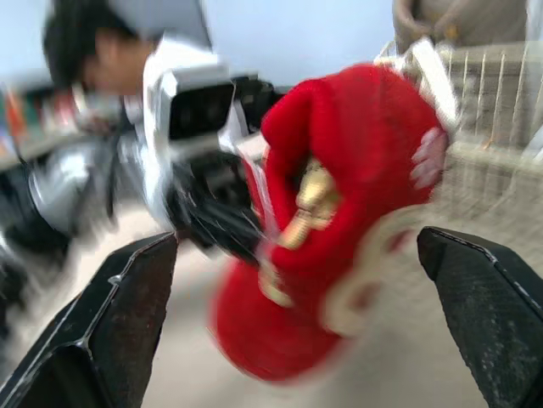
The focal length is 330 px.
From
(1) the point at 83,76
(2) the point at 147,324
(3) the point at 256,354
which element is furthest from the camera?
(1) the point at 83,76

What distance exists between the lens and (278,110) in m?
0.111

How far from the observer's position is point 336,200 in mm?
104

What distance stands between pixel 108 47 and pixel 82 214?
0.752 meters

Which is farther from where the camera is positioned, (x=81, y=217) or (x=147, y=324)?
(x=81, y=217)

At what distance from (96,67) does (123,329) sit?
3.215 feet

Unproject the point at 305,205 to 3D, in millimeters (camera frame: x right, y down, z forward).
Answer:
(12, -1, 109)

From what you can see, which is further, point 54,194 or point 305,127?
point 54,194

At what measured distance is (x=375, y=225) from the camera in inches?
4.06

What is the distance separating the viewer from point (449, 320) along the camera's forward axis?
86 mm

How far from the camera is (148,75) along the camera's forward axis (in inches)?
7.09

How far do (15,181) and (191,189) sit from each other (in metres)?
0.179

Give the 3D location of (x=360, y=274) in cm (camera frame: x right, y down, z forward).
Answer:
(3.2, 2.4, 11.6)

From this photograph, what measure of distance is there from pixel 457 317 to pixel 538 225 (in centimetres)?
29.5

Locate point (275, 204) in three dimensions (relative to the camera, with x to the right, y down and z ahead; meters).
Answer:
(0.002, -0.001, 0.119)

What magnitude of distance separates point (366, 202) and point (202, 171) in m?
0.117

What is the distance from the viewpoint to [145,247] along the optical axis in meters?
0.082

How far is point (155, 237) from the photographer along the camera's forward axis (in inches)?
3.65

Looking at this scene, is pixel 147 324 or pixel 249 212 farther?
pixel 249 212

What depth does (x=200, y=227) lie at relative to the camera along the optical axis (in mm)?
176

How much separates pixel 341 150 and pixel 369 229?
0.088 feet

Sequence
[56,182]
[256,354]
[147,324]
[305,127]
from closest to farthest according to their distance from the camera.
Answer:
[147,324] < [305,127] < [256,354] < [56,182]

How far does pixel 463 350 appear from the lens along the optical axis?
79mm
